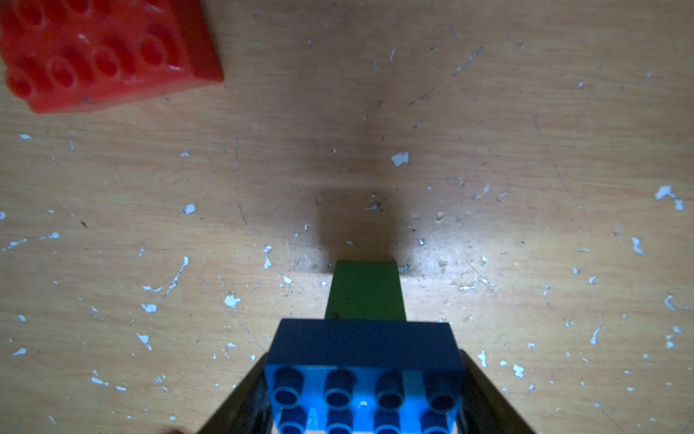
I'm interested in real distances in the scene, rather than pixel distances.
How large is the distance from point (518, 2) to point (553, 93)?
0.107 feet

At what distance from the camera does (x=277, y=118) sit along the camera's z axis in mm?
104

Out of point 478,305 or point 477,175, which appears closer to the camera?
point 477,175

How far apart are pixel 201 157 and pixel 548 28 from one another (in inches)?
5.55

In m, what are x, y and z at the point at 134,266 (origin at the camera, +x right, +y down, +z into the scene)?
(-0.111, 0.024, 0.139)

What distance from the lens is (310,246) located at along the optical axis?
12.6 centimetres

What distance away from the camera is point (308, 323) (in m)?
0.092

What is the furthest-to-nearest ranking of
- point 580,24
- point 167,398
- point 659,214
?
1. point 167,398
2. point 659,214
3. point 580,24

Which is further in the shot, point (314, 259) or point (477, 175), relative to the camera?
point (314, 259)

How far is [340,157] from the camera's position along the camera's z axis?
0.356 ft

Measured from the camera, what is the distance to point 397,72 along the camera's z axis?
0.095 m

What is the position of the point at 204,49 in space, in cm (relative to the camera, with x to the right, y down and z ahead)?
(-5.0, -5.6, 9.3)

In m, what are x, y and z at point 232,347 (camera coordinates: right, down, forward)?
(-0.069, 0.074, 0.156)

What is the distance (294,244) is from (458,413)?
90mm

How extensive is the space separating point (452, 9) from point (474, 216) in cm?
7.6

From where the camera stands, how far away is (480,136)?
0.101 metres

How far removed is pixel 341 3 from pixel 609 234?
0.483 feet

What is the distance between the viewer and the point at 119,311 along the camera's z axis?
0.498 feet

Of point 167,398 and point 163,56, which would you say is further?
point 167,398

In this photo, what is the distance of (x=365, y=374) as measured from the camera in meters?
0.078

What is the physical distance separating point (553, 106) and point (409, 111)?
0.055 metres

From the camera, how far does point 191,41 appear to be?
3.47 inches

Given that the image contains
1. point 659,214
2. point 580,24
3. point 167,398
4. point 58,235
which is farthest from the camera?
point 167,398
